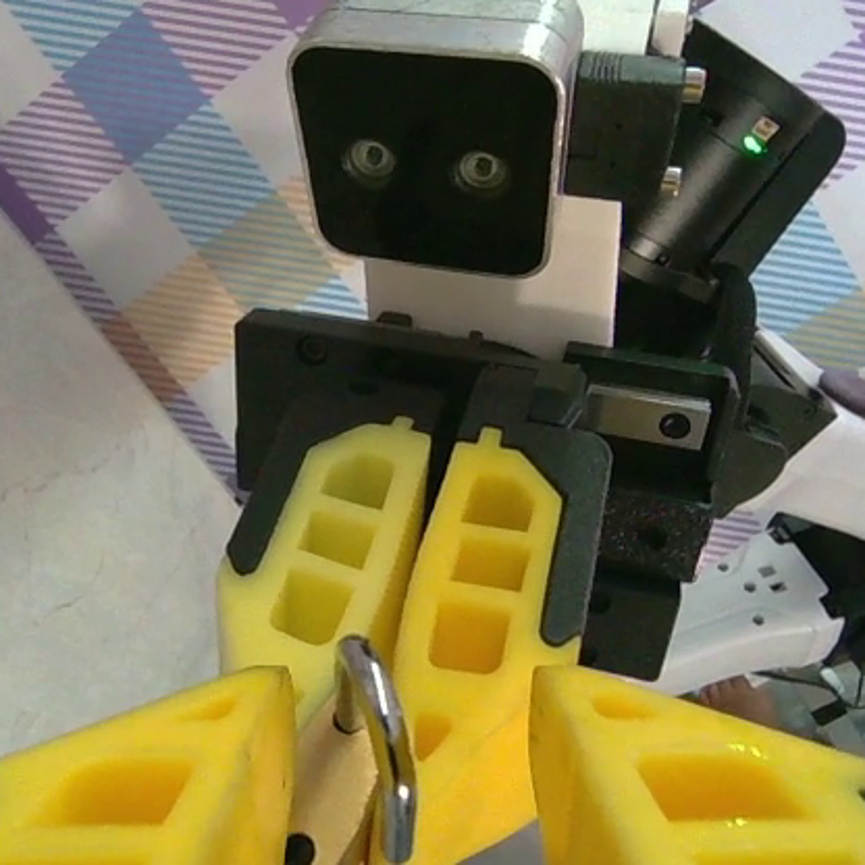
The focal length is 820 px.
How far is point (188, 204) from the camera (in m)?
0.689
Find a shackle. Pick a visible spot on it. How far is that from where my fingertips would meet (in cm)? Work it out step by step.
Where the fingertips would meet: at (413, 711), depth ~ 9.3 cm
Shackle: at (383, 732), depth ~ 10.1 cm
Forward = object depth - fingertip depth = 10.1 - 9.3 = 0.8 cm
Right of the fingertips ~ -0.4 cm
Down from the fingertips ~ 0.6 cm
Straight-line distance = sqrt(forward**2 + right**2 + down**2) = sqrt(0.8**2 + (-0.4)**2 + 0.6**2) = 1.1 cm
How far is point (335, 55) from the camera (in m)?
0.118
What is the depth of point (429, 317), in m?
0.175
